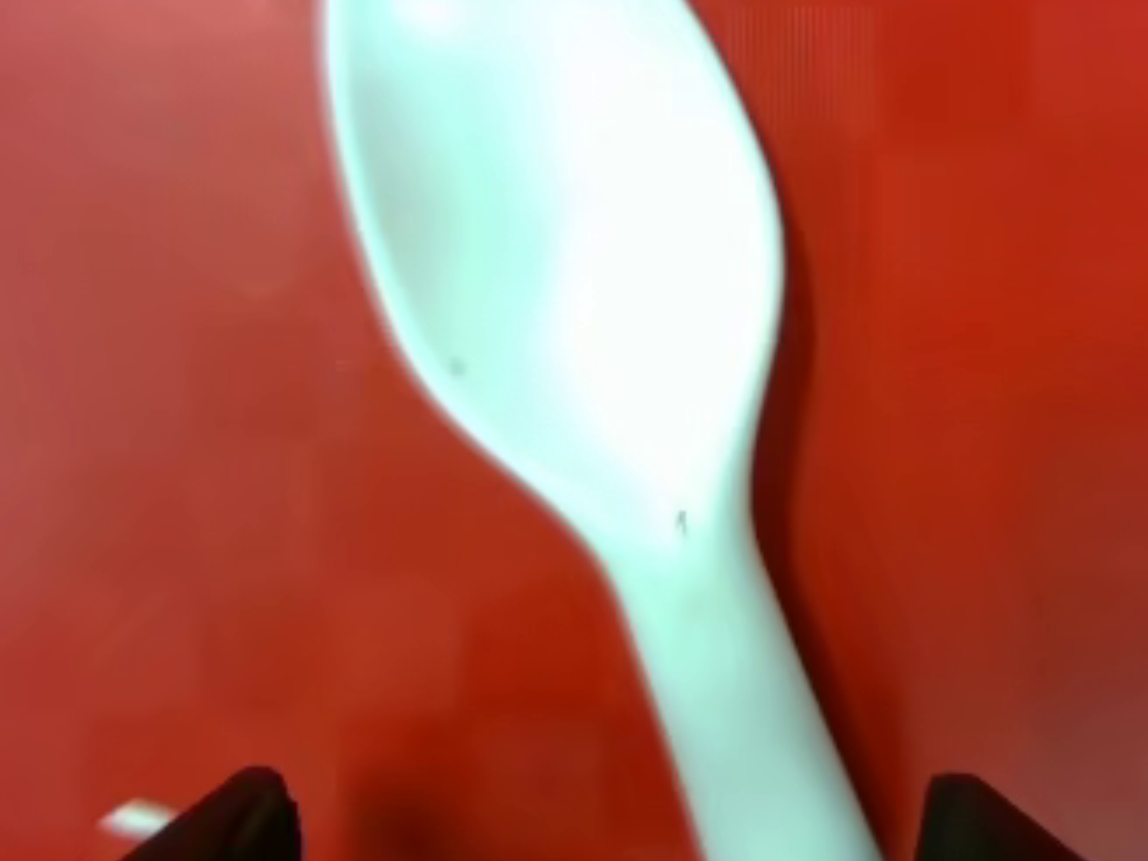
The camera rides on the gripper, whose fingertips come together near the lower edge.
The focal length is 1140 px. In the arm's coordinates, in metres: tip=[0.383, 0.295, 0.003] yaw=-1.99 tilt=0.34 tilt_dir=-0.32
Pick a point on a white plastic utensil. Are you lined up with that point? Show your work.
White plastic utensil: at (558, 183)
Spot straight below the gripper: (608, 771)
Offset right in the picture ≈ -0.004 m
Offset up in the picture ≈ 0.054 m
Picture right, in the arm's axes = (cos(yaw), sin(yaw)) = (cos(-1.99), sin(-1.99)) = (-0.407, -0.913)
Picture up, in the arm's axes = (-sin(yaw), cos(yaw)) = (0.913, -0.407)
Move = offset right × picture right + offset up × picture up = -0.004 × (-0.407, -0.913) + 0.054 × (0.913, -0.407) = (0.051, -0.018) m
Goal = tip + move = (0.383, 0.295) + (0.051, -0.018) = (0.434, 0.277) m
Distance to move = √(0.051² + (-0.018)²) = 0.054 m
Lined up (within 0.02 m)? 0.054 ≥ 0.02, so no
